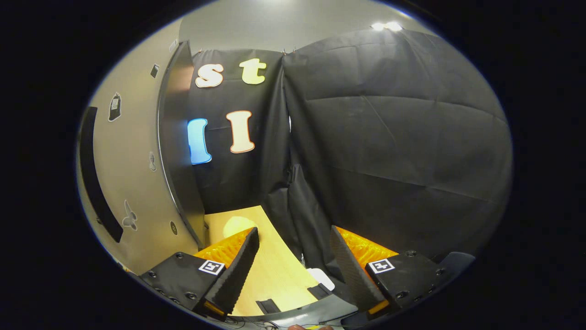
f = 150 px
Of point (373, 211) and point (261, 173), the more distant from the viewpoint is point (261, 173).
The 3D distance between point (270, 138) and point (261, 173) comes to 295 mm.
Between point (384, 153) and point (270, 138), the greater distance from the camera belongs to point (270, 138).
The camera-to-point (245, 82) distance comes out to 809 mm.
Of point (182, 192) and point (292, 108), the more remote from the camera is point (292, 108).
